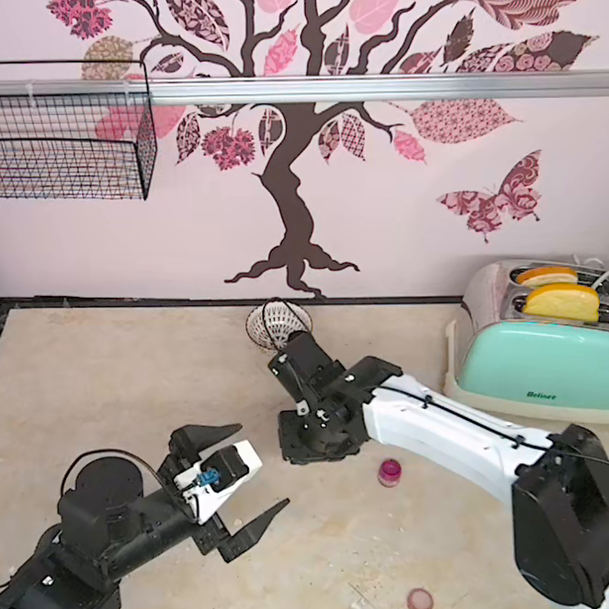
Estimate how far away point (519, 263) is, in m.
1.023
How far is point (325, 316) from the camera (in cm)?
123.0
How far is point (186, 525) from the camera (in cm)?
63.7
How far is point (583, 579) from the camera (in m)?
0.525
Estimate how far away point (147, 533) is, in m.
0.614
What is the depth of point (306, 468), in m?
1.010
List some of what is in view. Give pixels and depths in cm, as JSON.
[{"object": "pink paint jar lid", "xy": [421, 601], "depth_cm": 87.6}, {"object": "yellow toast slice front", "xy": [565, 301], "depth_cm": 95.5}, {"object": "mint green Belinee toaster", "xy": [559, 338], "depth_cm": 95.3}, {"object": "orange toast slice back", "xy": [538, 274], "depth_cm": 97.8}]
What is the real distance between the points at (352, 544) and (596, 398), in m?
0.447
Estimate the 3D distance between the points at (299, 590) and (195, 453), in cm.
33.6
